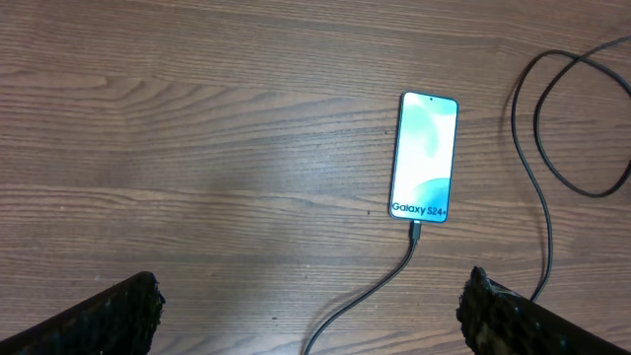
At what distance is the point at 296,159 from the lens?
0.382m

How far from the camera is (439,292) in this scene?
402mm

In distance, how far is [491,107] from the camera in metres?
0.424

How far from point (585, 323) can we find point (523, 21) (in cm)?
42.2

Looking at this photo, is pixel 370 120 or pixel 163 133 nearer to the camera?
pixel 163 133

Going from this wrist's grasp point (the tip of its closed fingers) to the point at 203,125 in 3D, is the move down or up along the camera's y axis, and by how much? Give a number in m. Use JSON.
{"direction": "up", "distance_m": 0.094}

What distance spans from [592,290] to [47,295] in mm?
671

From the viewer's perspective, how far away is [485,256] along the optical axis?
1.355 ft

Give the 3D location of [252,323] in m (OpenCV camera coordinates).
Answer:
(-0.073, 0.168, 0.366)

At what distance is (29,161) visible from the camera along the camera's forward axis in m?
0.339

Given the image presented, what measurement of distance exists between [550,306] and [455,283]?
0.144 m

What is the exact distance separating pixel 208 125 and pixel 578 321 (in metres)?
0.546

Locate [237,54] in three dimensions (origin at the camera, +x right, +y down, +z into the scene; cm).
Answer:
(-9.4, -14.6, 37.7)

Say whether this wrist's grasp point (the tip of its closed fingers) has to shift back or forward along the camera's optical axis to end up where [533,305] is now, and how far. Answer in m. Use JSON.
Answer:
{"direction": "back", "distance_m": 0.022}

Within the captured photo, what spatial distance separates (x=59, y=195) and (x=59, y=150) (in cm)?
4.9

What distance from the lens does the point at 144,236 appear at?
1.158 ft

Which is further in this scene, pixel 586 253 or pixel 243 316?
pixel 586 253

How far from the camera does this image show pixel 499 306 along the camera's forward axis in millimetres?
80

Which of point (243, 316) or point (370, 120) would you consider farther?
point (370, 120)

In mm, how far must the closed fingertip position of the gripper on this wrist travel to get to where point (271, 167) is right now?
290

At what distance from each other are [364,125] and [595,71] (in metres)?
0.353

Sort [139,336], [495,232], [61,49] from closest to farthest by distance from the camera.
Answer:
[139,336] < [61,49] < [495,232]

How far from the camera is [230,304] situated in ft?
1.193

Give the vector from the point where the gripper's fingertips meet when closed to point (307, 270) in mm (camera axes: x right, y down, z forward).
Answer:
(-10, 76, 283)

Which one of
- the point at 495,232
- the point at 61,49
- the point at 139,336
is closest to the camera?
the point at 139,336

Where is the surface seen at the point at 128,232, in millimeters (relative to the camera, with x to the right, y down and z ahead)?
(-207, 60, 351)

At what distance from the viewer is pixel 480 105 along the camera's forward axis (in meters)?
0.422
